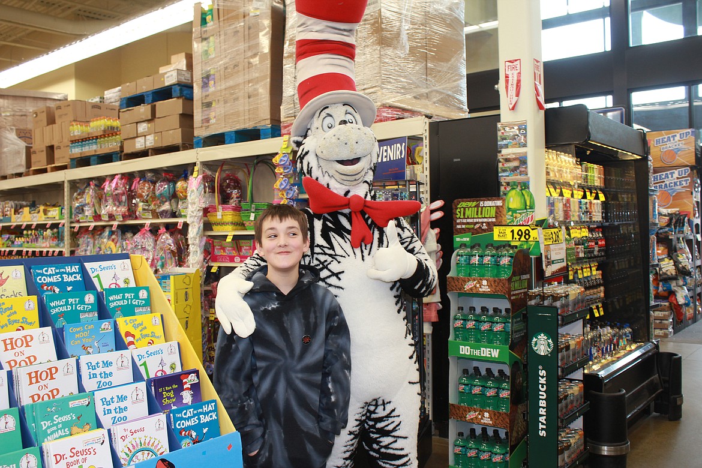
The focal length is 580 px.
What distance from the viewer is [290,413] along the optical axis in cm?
202

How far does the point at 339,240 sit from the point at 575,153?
2.89m

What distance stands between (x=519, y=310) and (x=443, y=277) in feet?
2.74

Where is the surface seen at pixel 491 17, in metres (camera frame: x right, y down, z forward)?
(2.83, -4.37, 11.67)

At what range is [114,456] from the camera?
5.04 feet

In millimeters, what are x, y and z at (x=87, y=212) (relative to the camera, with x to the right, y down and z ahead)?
(-2795, -226, 6141)

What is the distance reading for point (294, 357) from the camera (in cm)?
203

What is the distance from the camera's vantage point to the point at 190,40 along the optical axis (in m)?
11.4

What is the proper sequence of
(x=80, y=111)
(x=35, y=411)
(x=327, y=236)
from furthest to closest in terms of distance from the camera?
(x=80, y=111)
(x=327, y=236)
(x=35, y=411)

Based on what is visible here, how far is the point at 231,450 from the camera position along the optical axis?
63.6 inches

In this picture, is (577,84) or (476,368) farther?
(577,84)

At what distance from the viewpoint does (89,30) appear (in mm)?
10820

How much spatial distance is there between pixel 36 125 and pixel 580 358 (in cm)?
692

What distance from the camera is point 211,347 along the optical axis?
16.3ft

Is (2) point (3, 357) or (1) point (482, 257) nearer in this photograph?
(2) point (3, 357)

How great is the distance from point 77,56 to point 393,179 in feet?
21.5

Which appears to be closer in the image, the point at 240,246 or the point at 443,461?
the point at 443,461

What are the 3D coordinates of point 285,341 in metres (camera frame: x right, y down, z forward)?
(-0.23, 0.38, 2.03)

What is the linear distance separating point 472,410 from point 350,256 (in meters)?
1.29

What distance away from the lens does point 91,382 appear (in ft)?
5.68

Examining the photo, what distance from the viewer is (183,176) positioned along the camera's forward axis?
17.6 ft

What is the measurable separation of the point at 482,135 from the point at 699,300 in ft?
26.8

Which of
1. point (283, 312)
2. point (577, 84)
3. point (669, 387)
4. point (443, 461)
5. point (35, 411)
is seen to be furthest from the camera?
point (577, 84)
